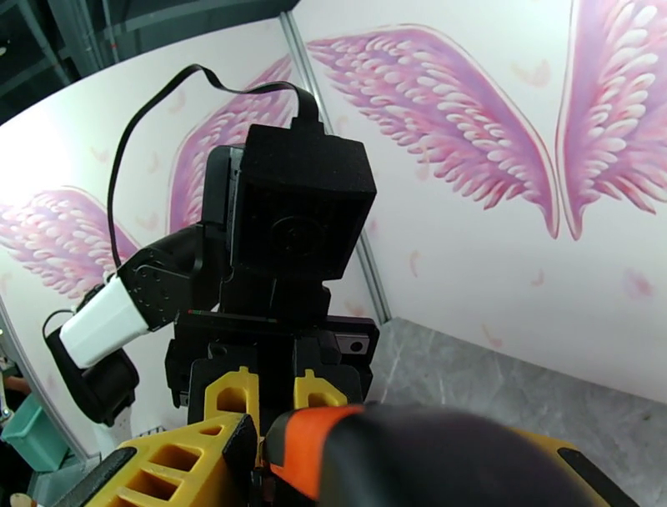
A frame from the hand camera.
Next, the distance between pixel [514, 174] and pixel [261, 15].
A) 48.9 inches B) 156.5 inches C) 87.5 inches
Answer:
B
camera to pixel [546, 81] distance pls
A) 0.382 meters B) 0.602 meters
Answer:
A
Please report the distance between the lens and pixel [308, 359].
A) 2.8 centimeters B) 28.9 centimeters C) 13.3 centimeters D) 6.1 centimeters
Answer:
C
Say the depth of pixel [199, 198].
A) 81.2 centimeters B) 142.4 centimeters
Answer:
A
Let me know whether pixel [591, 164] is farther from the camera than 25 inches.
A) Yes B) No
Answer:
B
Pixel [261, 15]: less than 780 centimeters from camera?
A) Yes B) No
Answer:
A
